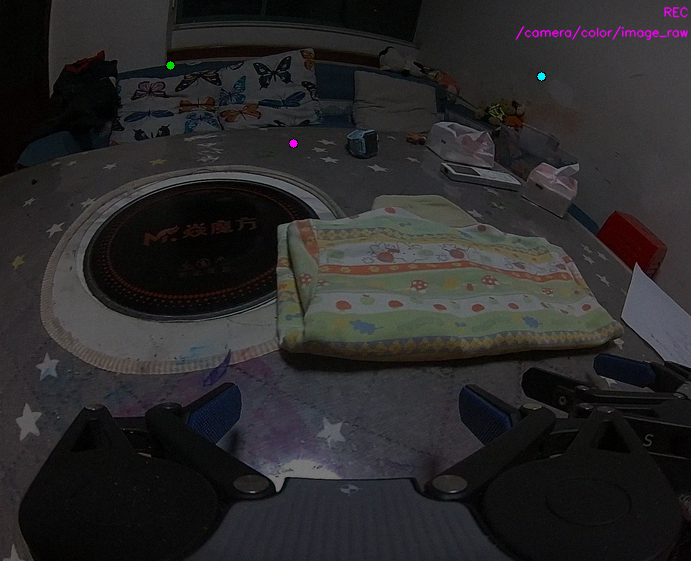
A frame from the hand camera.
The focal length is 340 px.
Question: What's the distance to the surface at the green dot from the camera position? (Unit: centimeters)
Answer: That's 145 cm.

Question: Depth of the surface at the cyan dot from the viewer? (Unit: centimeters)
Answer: Roughly 157 cm.

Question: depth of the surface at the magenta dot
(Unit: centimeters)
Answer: 52 cm.

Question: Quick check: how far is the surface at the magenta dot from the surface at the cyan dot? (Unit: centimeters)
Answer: I get 197 cm.

